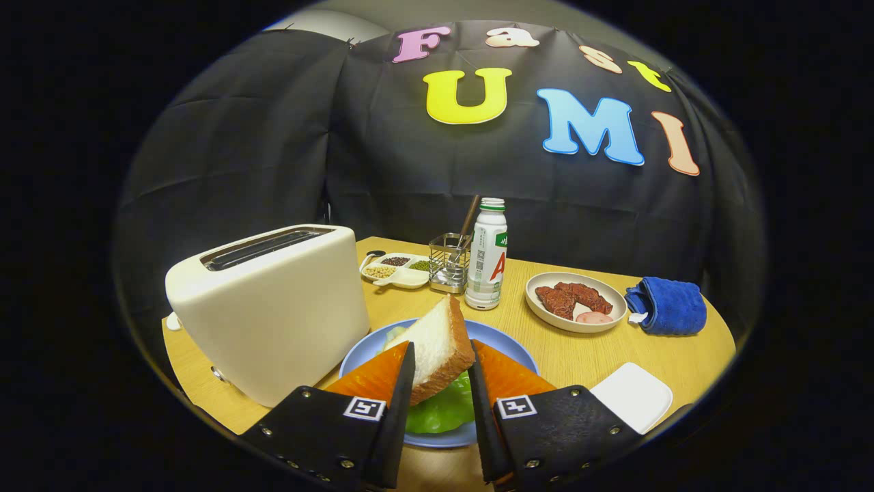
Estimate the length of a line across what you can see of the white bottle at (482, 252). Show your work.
Real span: about 5.7 cm
Opposite edges: (470, 251), (505, 256)
Span in pixels = sqrt((505 - 470)^2 + (256 - 251)^2) = 35 px
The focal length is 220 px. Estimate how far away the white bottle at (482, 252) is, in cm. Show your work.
Depth = focal length * real span / span in pixels = 220 * 5.7 / 35 = 35.8 cm
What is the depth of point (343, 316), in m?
0.226
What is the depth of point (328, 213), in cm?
90.7
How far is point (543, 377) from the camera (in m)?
0.216
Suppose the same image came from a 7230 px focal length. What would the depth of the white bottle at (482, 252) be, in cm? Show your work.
Depth = focal length * real span / span in pixels = 7230 * 5.7 / 35 = 1177.5 cm
